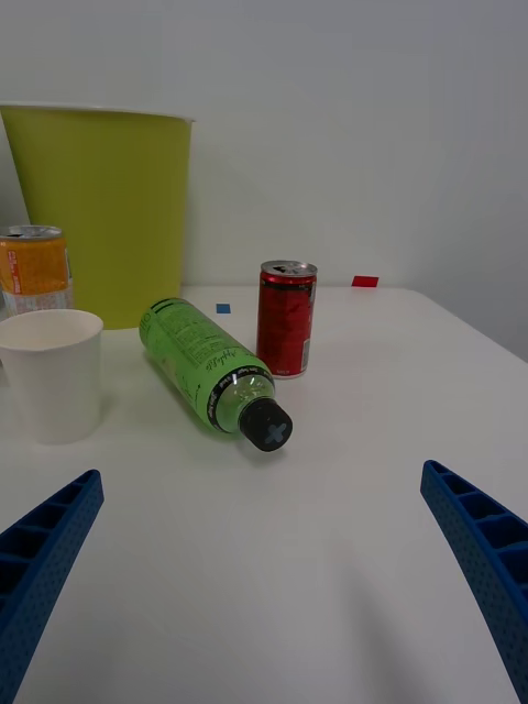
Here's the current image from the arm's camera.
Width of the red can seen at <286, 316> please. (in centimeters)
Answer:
Around 5.0 cm, I'd say.
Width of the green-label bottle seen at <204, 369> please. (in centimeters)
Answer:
Around 6.4 cm, I'd say.
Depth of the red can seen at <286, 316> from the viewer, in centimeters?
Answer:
38.7 cm from the camera.
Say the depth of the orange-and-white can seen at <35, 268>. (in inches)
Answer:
12.9 in or so.
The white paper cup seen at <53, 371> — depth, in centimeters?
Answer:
27.8 cm from the camera.
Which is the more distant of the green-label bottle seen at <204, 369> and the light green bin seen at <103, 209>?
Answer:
Probably the light green bin.
